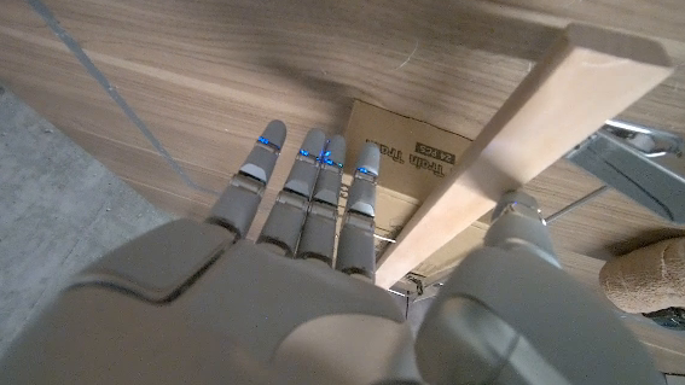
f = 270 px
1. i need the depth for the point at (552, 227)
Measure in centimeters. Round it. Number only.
29
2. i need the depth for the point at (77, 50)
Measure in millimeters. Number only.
258
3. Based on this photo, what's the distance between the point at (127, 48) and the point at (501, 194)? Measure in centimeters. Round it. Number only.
32
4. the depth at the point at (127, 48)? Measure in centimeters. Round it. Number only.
24
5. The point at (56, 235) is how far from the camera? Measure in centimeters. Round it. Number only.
48
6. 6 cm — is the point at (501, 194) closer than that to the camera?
no
